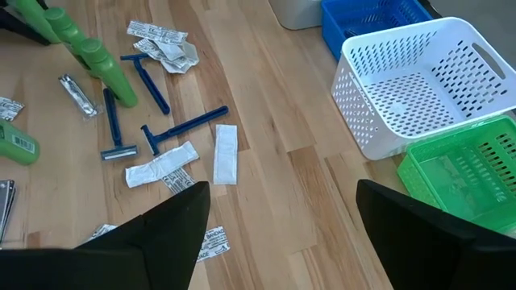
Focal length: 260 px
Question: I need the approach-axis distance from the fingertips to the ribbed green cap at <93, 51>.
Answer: 20 centimeters.

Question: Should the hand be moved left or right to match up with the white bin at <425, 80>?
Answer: Right.

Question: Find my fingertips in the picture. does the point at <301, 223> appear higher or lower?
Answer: Lower.

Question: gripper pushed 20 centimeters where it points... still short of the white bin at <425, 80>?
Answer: Yep.

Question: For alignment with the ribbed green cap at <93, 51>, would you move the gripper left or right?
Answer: Left.

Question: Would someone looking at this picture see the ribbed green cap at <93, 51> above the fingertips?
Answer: Yep.

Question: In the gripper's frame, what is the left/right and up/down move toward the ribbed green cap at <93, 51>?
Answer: Left: 19 centimeters, up: 5 centimeters.

